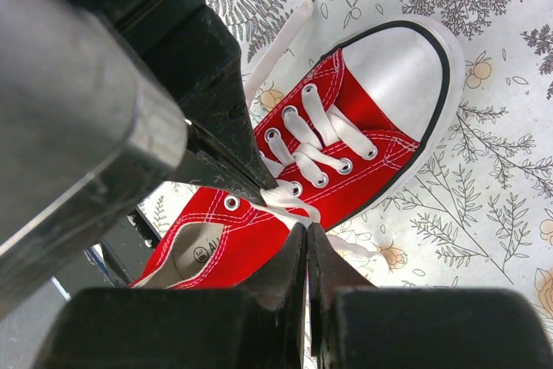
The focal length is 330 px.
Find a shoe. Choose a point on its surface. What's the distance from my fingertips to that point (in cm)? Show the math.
Where the fingertips would meet: at (307, 229), depth ≈ 14.9 cm
Shoe: at (350, 134), depth ≈ 18.5 cm
Ahead = object depth − fingertip depth = 18.5 − 14.9 = 3.6 cm
Right of the fingertips ≈ 2.4 cm
Down from the fingertips ≈ -4.8 cm
Distance = √(ahead² + right² + down²) = √(3.6² + 2.4² + (-4.8)²) = 6.5 cm
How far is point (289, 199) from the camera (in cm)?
18.2
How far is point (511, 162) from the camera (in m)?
0.205
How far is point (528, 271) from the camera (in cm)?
21.4
